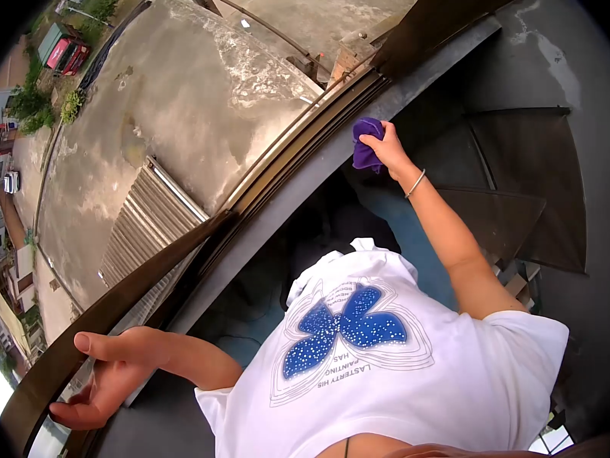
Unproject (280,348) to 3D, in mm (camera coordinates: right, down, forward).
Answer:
(-32, 148, 265)

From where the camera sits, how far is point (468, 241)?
31.1 cm

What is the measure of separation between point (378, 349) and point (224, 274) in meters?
0.57

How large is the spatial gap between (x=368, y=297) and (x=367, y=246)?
0.20 metres

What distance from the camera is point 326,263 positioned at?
442mm

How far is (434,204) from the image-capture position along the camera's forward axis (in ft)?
1.16

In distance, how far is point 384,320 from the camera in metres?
0.23

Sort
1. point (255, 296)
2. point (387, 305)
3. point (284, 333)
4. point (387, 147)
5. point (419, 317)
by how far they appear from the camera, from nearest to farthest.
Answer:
point (419, 317) → point (387, 305) → point (284, 333) → point (387, 147) → point (255, 296)

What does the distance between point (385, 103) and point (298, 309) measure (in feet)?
1.83

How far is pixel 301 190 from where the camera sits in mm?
618

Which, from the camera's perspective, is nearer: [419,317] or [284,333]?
[419,317]

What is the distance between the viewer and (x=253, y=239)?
0.65m

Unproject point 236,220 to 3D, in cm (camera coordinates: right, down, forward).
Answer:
(-18.5, -2.5, 62.0)

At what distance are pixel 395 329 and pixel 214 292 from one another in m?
0.63

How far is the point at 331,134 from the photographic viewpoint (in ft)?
1.86

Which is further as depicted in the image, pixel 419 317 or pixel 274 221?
pixel 274 221

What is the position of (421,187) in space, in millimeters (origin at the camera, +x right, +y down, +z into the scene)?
(200, -74, 366)

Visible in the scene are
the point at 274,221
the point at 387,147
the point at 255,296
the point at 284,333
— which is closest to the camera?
the point at 284,333

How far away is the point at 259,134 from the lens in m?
4.33

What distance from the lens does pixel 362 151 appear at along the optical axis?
0.45m

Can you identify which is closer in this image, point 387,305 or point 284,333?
point 387,305

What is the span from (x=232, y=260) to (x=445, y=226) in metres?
0.56

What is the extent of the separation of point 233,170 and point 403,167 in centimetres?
449.4
